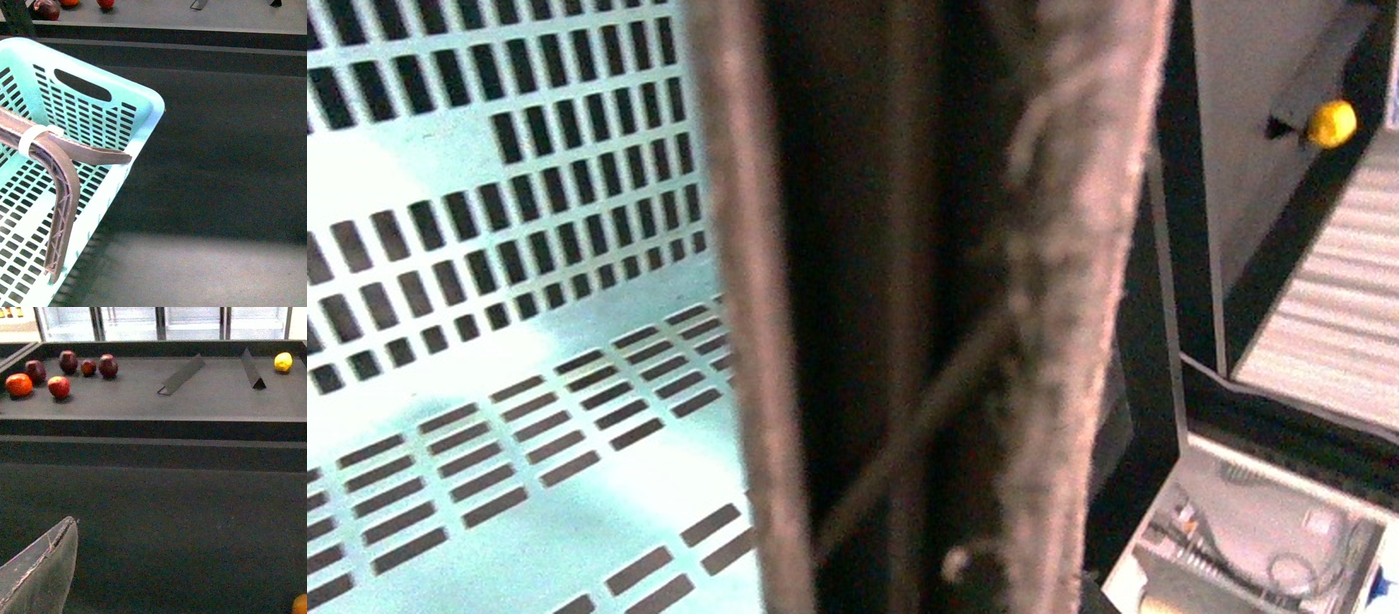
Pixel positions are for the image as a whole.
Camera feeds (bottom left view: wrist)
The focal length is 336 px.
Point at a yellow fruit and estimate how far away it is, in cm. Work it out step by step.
Location: (282, 362)
Edge pixels: (283, 352), (283, 373)
Apparent size = 373 - 352 = 21 px
Physical size: about 8.2 cm
Distance from the camera = focal length * physical size / apparent size = 336 * 8.2 / 21 = 131.2 cm
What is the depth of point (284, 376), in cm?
130.1
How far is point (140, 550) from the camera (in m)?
0.609
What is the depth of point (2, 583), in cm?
7.1
